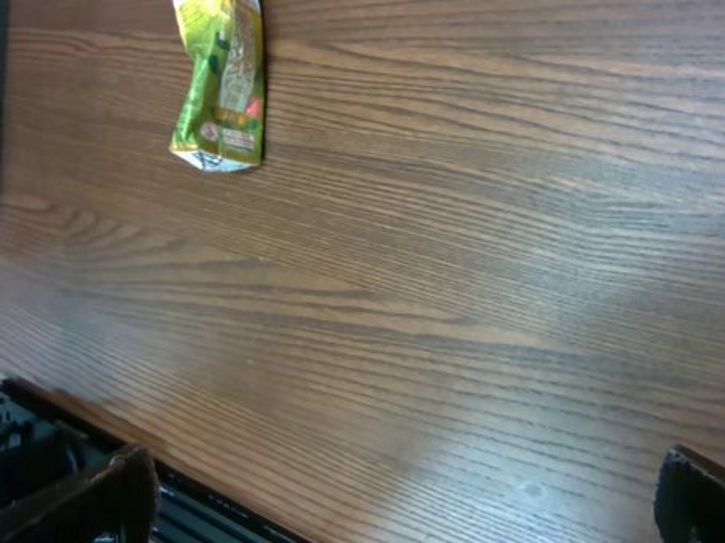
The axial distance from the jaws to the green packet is 30 cm.
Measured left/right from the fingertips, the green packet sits 13 cm to the left.
